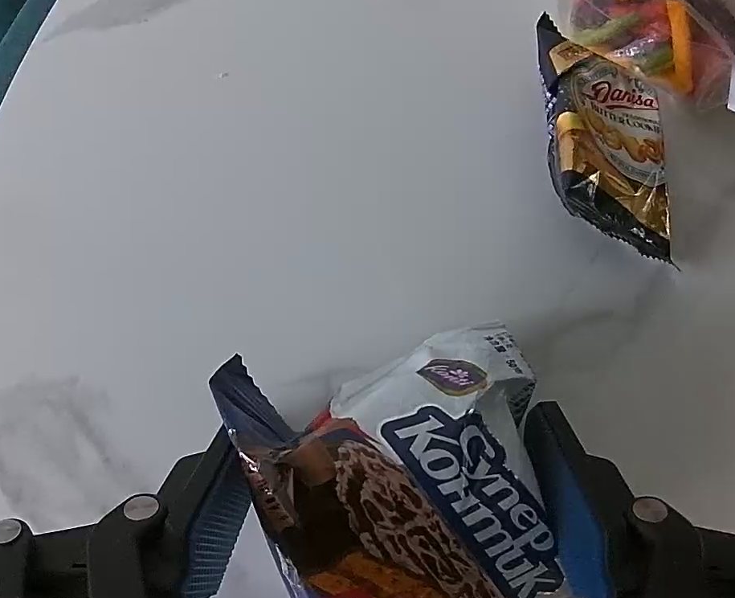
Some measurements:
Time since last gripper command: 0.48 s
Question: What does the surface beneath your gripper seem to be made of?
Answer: It looks like white marble or a marble-patterned material.

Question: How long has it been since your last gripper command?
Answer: 0.48 s

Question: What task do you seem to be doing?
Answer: Picking up a snack packet

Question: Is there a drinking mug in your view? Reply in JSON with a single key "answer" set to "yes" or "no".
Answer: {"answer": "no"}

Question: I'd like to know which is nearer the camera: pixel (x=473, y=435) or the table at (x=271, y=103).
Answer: pixel (x=473, y=435)

